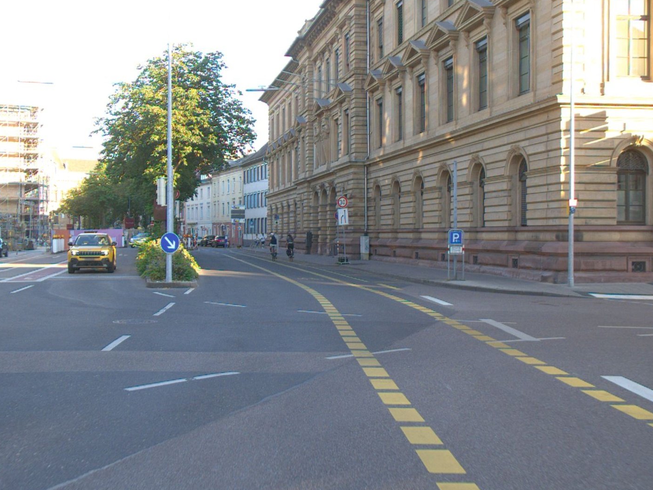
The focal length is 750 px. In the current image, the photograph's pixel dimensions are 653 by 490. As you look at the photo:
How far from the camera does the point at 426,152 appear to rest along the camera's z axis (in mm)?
36757

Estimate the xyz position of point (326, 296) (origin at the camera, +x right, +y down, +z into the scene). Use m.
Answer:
(0.00, 1.27, 19.37)

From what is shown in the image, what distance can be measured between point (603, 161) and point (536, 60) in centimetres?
432

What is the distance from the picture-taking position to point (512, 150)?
91.2 ft

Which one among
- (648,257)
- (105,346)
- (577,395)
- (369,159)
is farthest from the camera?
(369,159)

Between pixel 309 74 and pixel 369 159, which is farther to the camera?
pixel 309 74

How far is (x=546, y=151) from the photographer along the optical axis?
25.8 m

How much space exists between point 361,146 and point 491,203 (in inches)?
698

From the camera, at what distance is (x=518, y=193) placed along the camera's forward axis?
28.5 metres

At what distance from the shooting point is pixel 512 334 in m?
12.3

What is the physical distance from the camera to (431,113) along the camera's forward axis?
119 ft

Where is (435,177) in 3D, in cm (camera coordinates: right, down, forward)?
(512, -303, 3554)

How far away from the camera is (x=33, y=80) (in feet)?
116

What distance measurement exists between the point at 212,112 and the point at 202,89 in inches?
99.2

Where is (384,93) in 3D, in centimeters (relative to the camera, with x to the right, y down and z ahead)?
(335, -830, 4334)

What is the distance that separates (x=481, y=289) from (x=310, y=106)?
124 feet

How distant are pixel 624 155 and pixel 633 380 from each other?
62.4 feet

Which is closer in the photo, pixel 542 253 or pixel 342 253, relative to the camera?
pixel 542 253

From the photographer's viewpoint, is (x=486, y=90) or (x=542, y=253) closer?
(x=542, y=253)

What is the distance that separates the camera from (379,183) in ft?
145

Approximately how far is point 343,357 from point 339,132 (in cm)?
4093

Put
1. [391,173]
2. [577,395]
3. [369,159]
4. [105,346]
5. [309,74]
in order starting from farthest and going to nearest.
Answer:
[309,74]
[369,159]
[391,173]
[105,346]
[577,395]

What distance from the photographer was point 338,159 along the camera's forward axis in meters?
53.1
